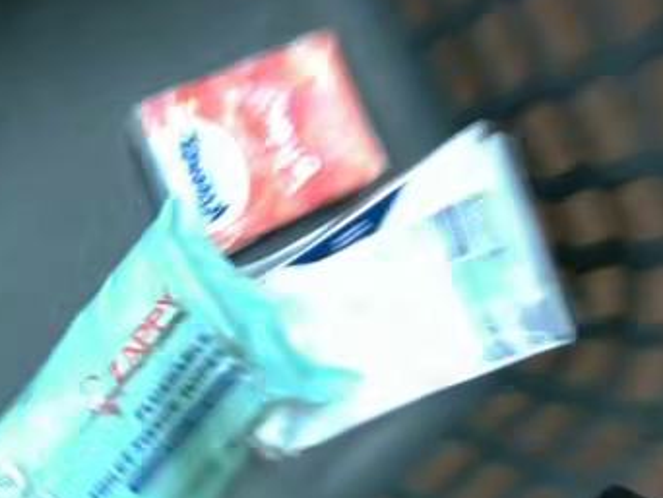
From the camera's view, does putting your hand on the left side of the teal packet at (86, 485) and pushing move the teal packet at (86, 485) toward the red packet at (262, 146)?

yes

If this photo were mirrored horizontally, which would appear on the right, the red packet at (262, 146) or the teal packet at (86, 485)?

the teal packet

